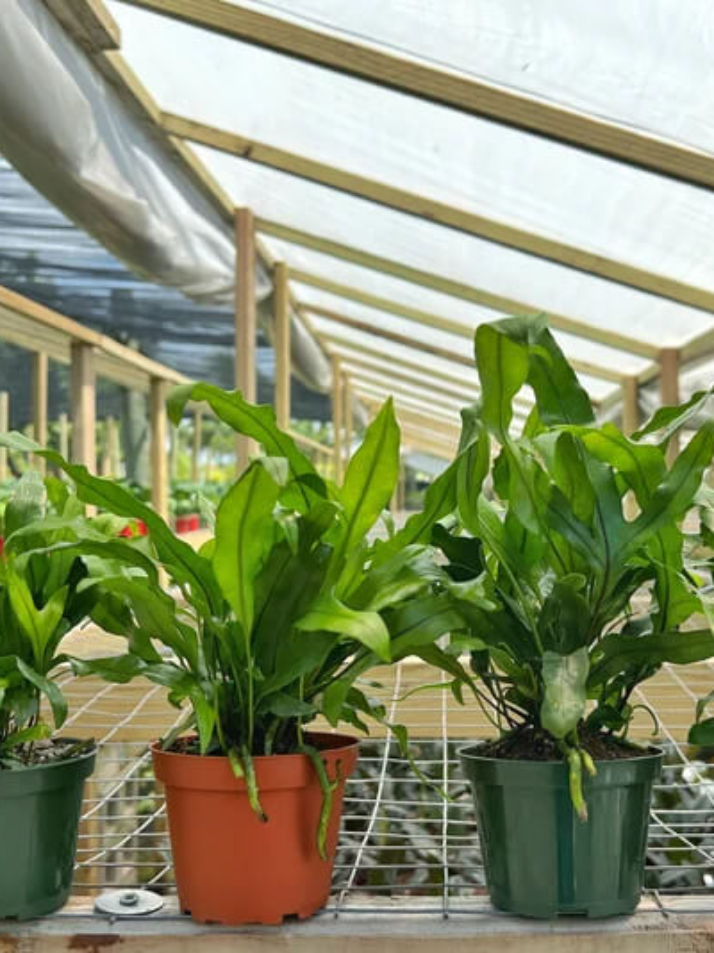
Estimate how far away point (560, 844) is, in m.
0.854
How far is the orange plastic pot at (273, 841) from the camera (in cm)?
84.7
